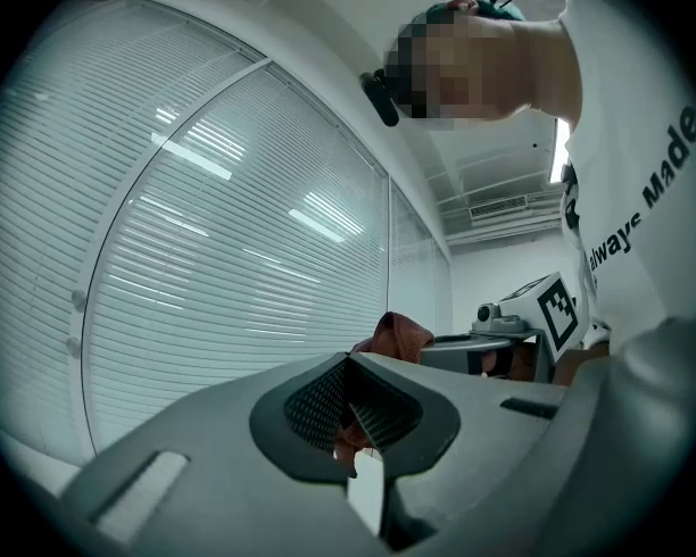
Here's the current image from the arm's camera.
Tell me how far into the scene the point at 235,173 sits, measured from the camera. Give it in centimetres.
27.1 centimeters
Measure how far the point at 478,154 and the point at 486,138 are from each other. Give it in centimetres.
15.3 centimeters
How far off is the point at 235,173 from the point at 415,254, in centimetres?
84.4 centimeters
